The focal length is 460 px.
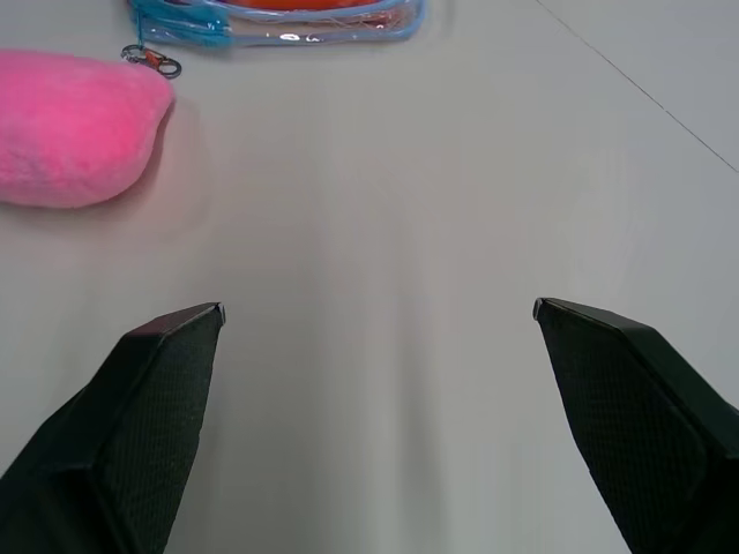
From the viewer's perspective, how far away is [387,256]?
0.687 feet

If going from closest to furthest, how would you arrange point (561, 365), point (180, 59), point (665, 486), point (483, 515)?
point (665, 486) < point (561, 365) < point (483, 515) < point (180, 59)

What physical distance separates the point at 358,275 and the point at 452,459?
8.5 centimetres

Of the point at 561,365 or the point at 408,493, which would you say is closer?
the point at 561,365

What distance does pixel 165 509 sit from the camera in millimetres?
71

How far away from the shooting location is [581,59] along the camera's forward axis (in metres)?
0.32

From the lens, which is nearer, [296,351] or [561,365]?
[561,365]

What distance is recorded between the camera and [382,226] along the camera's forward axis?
216 millimetres

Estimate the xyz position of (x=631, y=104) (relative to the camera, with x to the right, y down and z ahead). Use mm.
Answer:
(178, -114, 299)

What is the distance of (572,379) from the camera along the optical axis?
88 mm

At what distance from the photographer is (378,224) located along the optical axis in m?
0.22

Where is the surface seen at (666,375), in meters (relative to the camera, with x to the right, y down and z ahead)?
(0.044, 0.014, 0.065)

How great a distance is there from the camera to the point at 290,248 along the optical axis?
0.20 meters

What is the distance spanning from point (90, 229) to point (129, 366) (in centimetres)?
16.2

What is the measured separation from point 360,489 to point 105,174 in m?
0.15

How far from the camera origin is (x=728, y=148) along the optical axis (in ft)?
0.93

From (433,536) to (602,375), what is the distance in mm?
110

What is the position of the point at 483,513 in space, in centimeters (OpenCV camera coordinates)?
(4.3, 8.5, 16.1)

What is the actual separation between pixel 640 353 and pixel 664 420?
0.034 ft

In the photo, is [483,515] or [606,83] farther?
[606,83]

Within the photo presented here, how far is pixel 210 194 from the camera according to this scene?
0.21 m

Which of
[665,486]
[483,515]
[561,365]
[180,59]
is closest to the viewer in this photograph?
[665,486]

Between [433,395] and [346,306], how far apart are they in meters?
0.05
